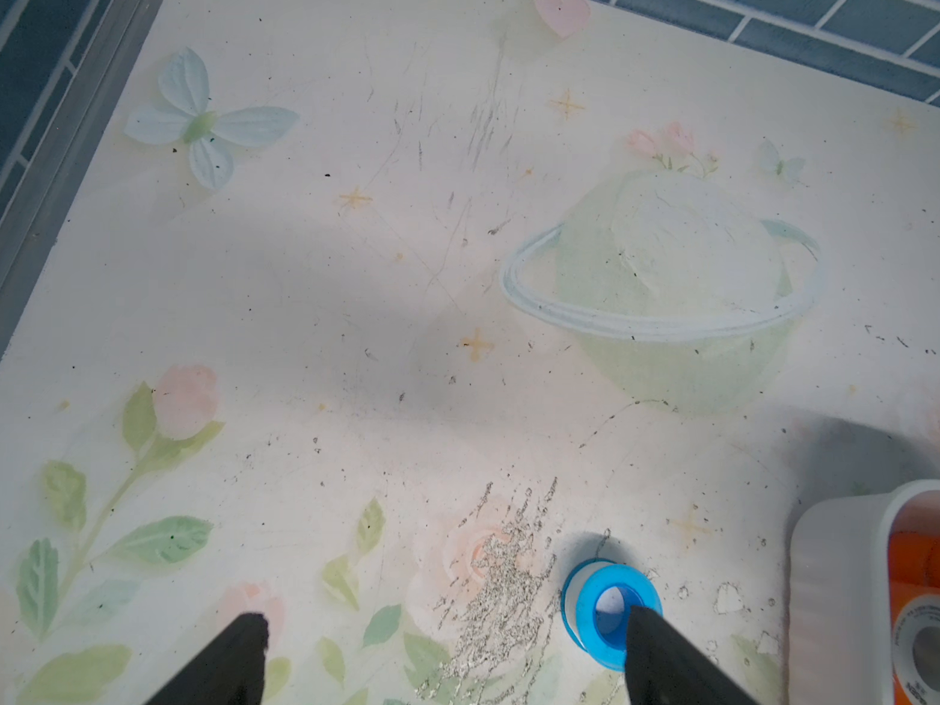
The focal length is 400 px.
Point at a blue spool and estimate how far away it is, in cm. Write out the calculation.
Location: (595, 627)
Opposite edges: (580, 646), (632, 568)
Size in pixels = sqrt((632 - 580)**2 + (646 - 568)**2) = 94 px
Actual size ~ 5.3 cm
Depth = focal length * actual size / size in pixels = 400 * 5.3 / 94 = 22.6 cm
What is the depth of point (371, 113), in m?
0.320
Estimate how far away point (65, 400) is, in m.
0.251
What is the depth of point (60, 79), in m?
0.342
